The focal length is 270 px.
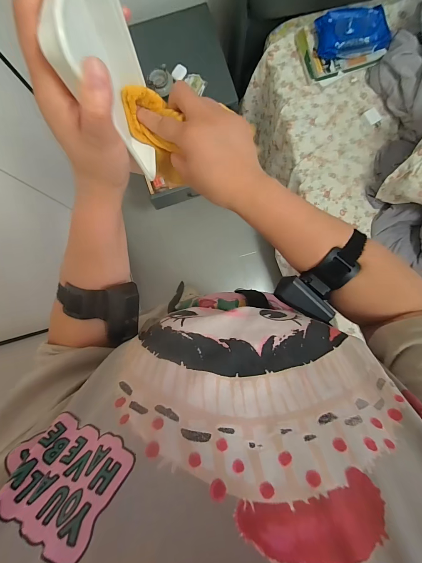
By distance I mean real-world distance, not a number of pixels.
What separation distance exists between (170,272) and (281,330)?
1212mm

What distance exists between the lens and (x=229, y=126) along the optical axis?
10.82 inches

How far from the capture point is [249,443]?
188 millimetres

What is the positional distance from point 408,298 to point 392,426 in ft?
0.451

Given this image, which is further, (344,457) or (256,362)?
(256,362)

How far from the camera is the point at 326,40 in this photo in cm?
90.7

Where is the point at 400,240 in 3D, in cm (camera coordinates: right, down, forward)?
(65.2, -14.0, 92.5)

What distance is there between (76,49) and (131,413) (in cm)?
30.5

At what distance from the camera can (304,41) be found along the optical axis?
940 mm

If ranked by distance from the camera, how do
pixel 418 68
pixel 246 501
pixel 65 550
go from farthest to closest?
pixel 418 68
pixel 246 501
pixel 65 550

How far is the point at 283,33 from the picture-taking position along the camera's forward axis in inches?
37.94

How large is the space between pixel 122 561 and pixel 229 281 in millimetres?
1277

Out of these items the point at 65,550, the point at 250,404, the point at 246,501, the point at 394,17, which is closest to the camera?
the point at 65,550

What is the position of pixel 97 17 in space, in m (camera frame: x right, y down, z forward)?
(-0.094, -0.217, 0.221)

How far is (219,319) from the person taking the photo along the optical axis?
0.919 feet

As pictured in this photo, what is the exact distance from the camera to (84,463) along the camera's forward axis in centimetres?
17.3

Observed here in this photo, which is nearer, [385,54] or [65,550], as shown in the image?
[65,550]

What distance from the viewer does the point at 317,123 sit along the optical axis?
96.0 cm

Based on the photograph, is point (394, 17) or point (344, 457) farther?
point (394, 17)

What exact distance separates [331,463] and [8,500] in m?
0.199

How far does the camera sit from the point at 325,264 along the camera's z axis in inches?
11.34

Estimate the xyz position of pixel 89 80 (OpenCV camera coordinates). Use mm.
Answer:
(-78, -129, 172)

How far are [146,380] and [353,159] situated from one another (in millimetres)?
1055
